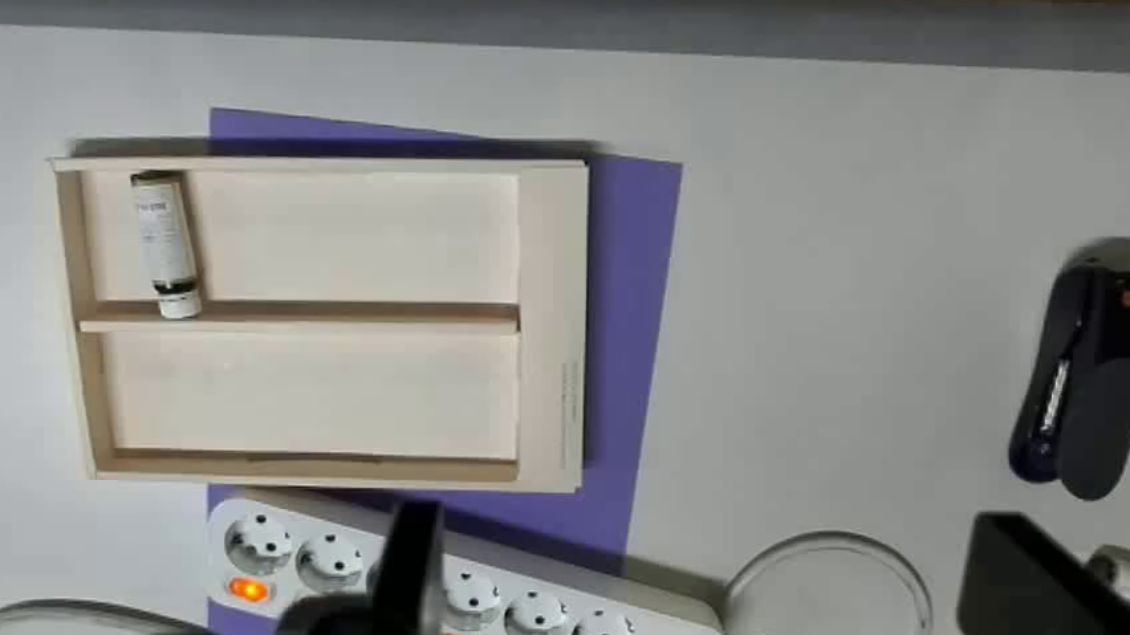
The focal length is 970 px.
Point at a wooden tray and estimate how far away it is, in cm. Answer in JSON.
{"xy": [552, 347], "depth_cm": 54.0}
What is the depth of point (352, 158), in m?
0.520
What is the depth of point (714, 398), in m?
0.566
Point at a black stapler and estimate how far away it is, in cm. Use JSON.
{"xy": [1085, 381], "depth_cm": 51.5}
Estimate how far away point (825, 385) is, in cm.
56.3
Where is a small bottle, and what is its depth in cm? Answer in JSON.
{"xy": [163, 235], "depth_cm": 50.8}
